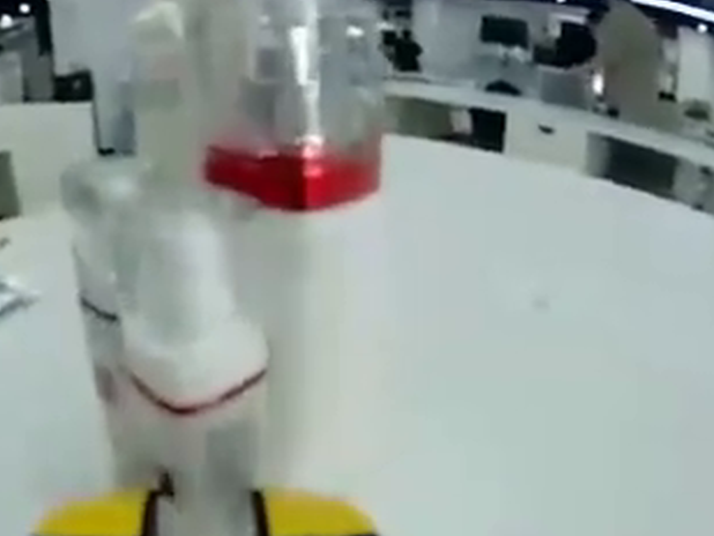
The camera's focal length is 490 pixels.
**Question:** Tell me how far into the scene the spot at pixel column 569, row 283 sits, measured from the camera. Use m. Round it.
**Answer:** 0.37 m

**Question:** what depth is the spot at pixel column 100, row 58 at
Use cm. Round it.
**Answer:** 354 cm

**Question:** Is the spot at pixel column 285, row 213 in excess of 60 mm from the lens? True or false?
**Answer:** true

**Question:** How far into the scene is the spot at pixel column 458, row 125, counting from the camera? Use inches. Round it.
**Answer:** 128 in

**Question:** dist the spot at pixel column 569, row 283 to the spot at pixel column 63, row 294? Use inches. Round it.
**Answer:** 15 in

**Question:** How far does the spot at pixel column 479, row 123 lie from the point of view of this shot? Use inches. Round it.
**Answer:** 120 in

